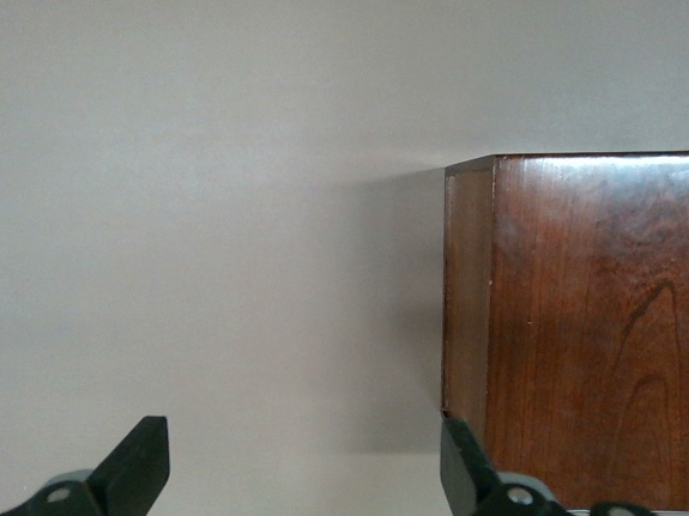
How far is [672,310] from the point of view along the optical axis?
422 mm

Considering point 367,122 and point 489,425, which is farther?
point 367,122

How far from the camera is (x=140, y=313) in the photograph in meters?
0.640

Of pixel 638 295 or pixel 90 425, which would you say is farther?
pixel 90 425

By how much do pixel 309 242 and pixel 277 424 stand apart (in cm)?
26.8

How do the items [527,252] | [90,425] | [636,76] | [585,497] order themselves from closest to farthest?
[527,252]
[585,497]
[636,76]
[90,425]

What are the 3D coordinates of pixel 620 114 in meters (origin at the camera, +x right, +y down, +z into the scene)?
(0.352, -0.184, 0.602)

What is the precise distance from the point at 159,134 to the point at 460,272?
0.423m

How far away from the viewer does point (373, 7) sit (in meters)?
0.586

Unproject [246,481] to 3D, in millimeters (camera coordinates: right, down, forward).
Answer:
(-146, 332, 674)

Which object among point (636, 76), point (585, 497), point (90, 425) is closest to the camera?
point (585, 497)

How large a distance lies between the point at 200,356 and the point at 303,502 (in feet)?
0.878

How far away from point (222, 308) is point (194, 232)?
0.361 feet

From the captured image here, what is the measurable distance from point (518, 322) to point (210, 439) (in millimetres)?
476

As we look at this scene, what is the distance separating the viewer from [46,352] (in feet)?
2.128

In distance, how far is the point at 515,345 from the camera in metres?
0.428

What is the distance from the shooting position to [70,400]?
2.159 feet

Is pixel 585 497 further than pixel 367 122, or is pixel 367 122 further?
pixel 367 122

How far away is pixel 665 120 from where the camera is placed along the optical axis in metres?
0.603

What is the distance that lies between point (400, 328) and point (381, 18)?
40.3 cm

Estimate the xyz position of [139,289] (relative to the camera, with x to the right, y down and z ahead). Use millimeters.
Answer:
(-285, 44, 636)

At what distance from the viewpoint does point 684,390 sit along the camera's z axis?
0.432m

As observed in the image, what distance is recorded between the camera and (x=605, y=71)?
0.595 metres
